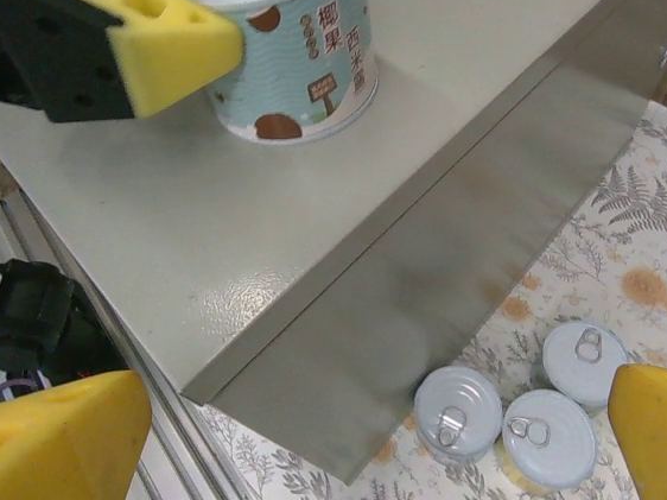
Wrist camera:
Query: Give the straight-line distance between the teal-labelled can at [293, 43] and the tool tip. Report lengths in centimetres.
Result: Approximately 11.5 cm
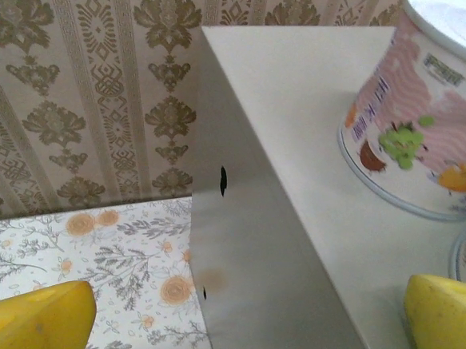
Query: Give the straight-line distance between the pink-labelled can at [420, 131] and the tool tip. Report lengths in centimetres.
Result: Approximately 7.8 cm
